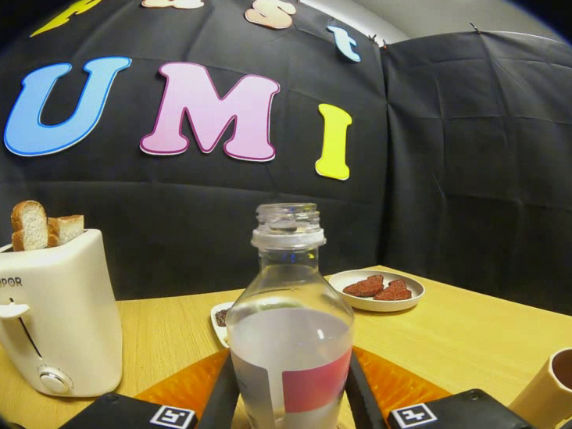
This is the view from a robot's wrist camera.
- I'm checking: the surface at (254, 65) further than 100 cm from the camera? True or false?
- false
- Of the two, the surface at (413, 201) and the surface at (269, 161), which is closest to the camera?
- the surface at (269, 161)
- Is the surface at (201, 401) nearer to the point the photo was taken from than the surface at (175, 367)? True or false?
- true
